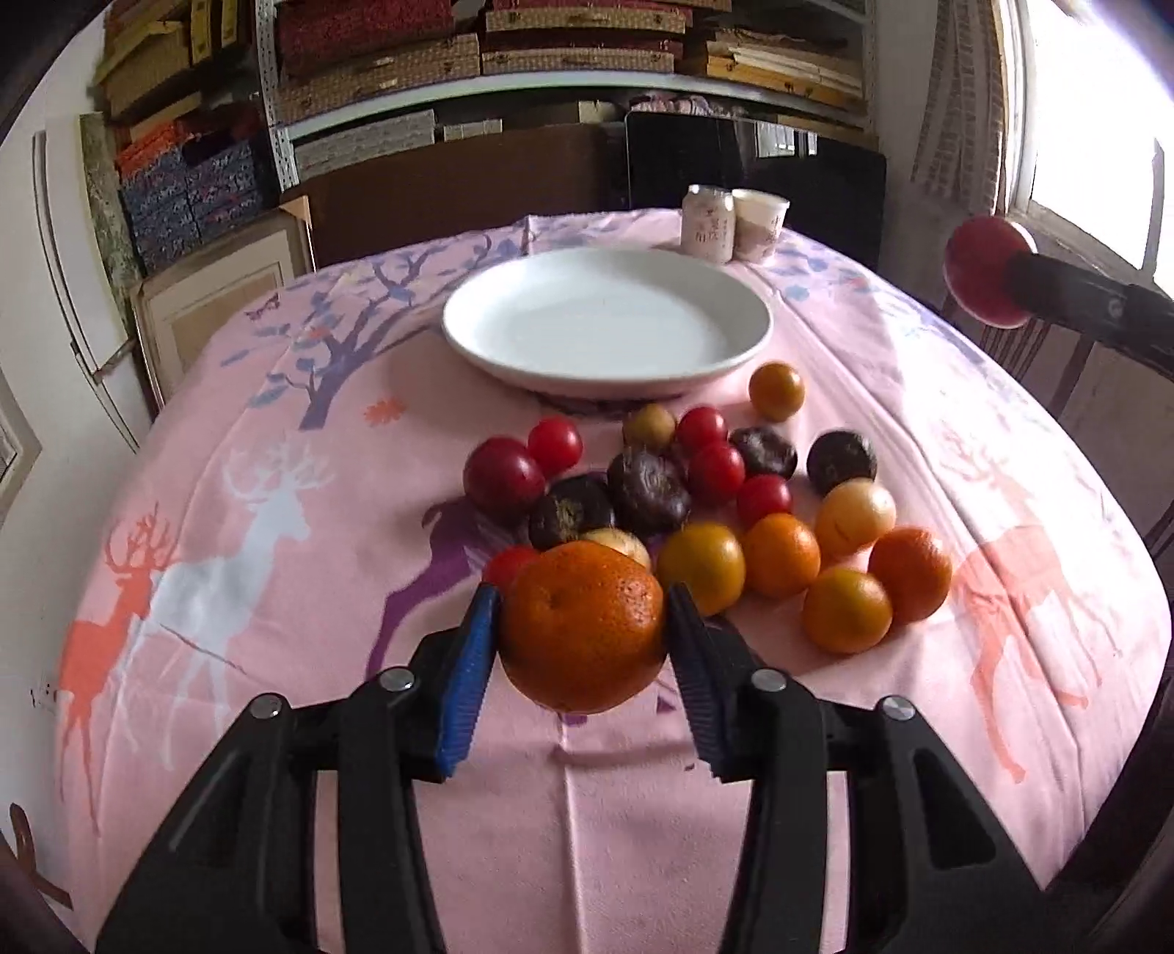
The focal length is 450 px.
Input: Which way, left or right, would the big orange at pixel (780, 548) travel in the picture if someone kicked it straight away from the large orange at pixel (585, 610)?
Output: right
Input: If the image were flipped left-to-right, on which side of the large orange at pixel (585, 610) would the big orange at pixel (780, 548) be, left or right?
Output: left
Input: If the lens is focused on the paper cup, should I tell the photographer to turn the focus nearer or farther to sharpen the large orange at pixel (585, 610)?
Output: nearer
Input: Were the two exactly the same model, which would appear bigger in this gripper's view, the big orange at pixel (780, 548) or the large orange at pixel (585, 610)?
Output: the large orange
